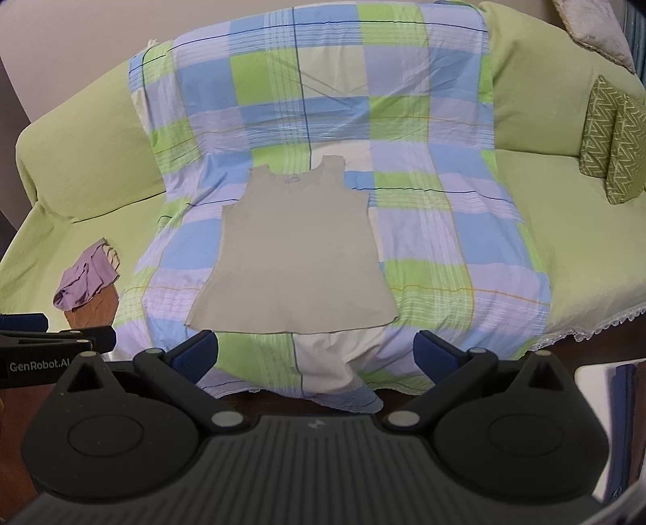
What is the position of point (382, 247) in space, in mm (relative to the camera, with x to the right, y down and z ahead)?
(119, -32, 580)

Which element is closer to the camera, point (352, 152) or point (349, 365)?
point (349, 365)

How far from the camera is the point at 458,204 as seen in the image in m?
0.636

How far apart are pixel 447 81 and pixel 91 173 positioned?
116.3cm

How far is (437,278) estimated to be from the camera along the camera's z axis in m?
0.518

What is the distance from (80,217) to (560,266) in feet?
5.219

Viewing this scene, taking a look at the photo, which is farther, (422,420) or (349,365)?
(349,365)

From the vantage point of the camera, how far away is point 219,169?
80.9 centimetres

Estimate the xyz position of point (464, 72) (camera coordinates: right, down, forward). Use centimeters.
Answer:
(36.9, -49.6, 59.8)

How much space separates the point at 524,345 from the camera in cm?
49.5

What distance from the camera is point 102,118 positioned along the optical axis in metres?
0.669

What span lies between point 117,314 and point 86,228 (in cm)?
61.2

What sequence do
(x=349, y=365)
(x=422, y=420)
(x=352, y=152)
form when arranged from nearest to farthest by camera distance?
(x=422, y=420) → (x=349, y=365) → (x=352, y=152)

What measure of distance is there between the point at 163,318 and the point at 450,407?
1.903ft

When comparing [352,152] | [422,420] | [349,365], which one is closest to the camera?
[422,420]

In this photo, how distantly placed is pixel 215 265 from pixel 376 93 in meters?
0.566

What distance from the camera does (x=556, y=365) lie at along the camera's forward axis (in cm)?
6.6

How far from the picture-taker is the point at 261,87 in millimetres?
656

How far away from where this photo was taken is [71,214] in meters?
0.909

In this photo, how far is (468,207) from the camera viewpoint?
624 mm

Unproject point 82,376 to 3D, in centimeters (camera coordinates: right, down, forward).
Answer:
(-7.1, 3.3, 6.4)

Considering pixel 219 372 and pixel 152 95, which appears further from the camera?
pixel 152 95

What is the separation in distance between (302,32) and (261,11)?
30.5 centimetres
